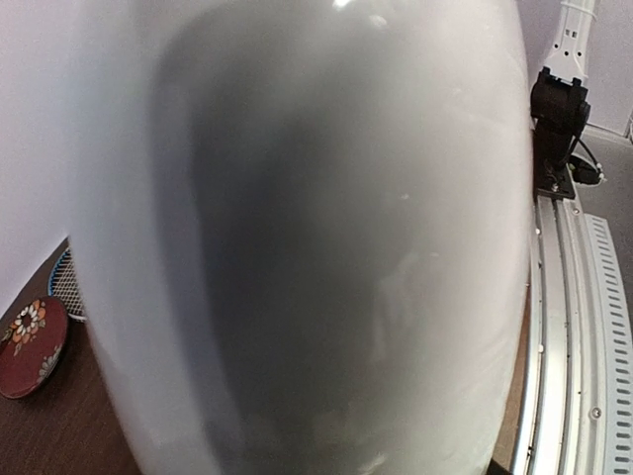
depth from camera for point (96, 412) about 0.263 metres
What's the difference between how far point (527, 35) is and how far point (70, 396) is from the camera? about 0.219 metres
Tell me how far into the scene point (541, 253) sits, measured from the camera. about 0.336 metres
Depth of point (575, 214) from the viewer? about 0.367 metres
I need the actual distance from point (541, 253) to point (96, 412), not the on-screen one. about 0.526 metres
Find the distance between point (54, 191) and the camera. about 0.464 metres
